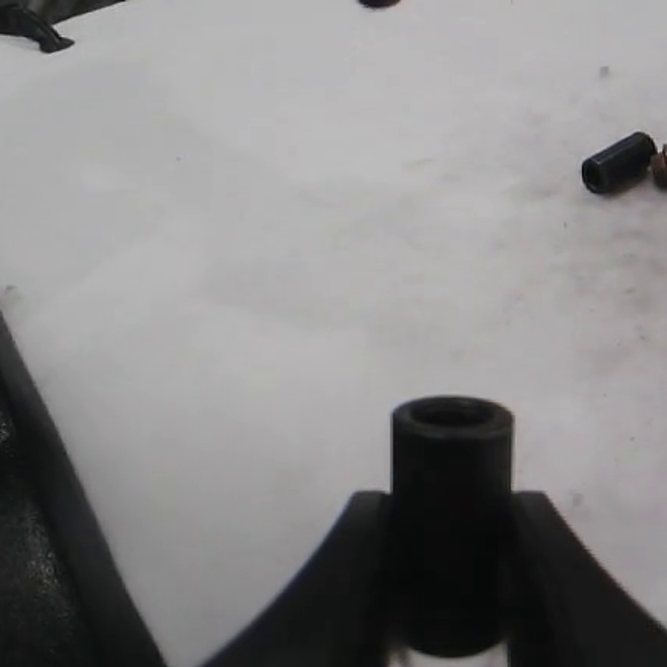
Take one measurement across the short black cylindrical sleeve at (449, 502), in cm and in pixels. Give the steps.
True size ≈ 3.8 cm
Endpoints: (446, 657), (452, 397)
Size in the image = √((452 − 446)² + (657 − 397)²) = 260 px
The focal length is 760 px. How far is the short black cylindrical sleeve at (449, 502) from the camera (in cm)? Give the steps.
Depth = focal length × true size / size in the image = 760 × 3.8 / 260 = 11.1 cm
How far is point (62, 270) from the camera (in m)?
0.370
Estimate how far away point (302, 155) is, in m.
0.423
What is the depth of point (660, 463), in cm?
24.9
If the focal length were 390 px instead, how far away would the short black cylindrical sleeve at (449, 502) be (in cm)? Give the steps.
Depth = focal length × true size / size in the image = 390 × 3.8 / 260 = 5.7 cm
